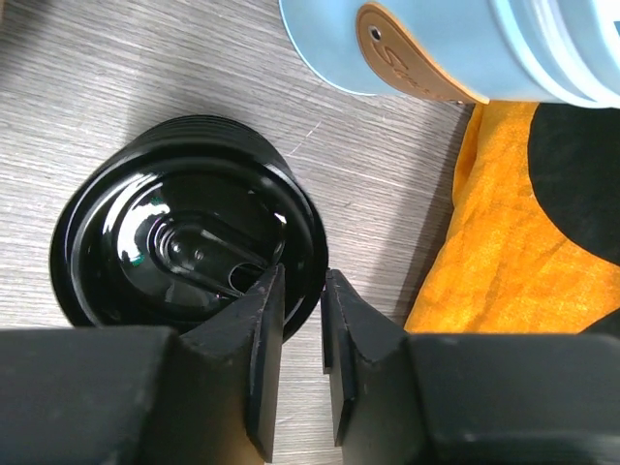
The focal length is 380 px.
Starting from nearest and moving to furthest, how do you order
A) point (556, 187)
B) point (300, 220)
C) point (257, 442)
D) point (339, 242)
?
1. point (257, 442)
2. point (300, 220)
3. point (556, 187)
4. point (339, 242)

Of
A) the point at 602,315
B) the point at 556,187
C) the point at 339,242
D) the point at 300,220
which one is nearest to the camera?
the point at 300,220

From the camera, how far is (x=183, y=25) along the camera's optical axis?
178 millimetres

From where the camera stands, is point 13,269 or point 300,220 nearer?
point 300,220

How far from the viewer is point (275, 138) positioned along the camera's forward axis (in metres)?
0.211

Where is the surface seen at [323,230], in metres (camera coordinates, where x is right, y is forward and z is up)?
(0.004, 0.144, 0.001)

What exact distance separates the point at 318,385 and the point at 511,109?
0.224 meters

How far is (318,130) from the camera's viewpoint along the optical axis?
0.715ft

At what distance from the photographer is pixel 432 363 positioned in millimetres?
33

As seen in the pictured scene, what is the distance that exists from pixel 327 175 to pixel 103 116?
122mm

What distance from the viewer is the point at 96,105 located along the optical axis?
0.578 ft

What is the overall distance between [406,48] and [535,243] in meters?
0.124

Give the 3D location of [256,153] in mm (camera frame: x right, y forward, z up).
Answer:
(-19, 129, 27)

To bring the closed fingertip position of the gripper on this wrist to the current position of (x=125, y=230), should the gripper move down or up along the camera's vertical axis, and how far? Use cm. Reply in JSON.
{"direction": "up", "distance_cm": 1.9}

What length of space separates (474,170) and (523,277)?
0.067 m

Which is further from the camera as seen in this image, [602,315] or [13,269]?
[13,269]

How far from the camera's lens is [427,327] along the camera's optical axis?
0.802 feet

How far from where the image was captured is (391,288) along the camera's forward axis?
0.277 meters

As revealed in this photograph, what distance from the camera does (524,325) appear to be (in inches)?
7.40

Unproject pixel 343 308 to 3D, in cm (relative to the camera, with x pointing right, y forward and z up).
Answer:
(0.8, 9.9, -2.0)

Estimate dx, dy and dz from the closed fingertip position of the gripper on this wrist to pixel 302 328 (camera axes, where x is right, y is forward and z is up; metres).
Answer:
(-0.003, 0.113, -0.049)

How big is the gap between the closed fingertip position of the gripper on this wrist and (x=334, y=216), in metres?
0.097

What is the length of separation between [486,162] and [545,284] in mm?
74

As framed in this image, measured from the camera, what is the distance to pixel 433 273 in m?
0.244

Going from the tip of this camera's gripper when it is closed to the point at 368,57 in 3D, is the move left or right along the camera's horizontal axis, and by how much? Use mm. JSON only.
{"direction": "right", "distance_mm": 24}

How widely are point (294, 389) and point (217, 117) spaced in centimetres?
19.7

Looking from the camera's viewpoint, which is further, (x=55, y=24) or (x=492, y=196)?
(x=492, y=196)
